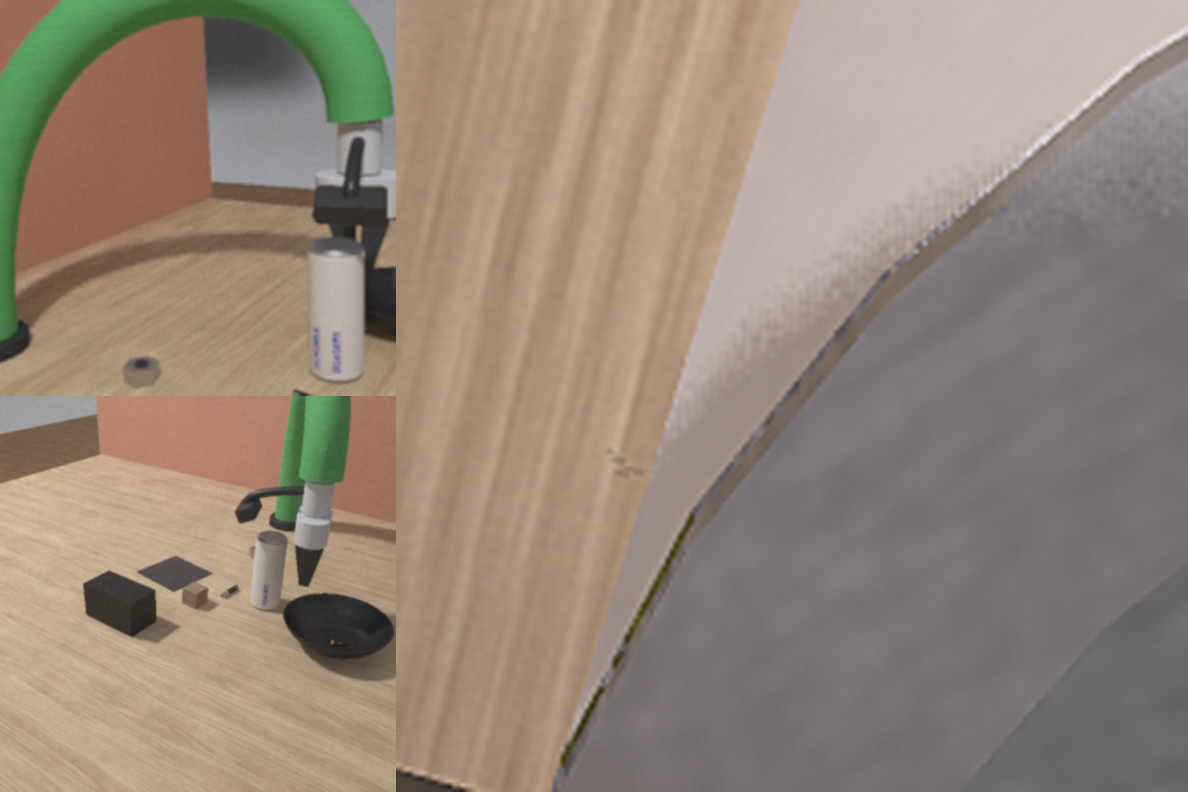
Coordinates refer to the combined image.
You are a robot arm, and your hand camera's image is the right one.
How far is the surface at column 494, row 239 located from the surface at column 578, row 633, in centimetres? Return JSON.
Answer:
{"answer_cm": 3}
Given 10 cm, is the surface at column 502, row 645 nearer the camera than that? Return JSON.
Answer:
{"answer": false}
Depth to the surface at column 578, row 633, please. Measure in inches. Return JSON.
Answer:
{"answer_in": 8}
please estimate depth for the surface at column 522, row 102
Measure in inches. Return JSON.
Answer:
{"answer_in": 7}
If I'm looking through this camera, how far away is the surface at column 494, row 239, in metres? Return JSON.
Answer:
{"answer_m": 0.18}
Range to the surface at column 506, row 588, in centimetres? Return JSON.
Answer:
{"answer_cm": 19}
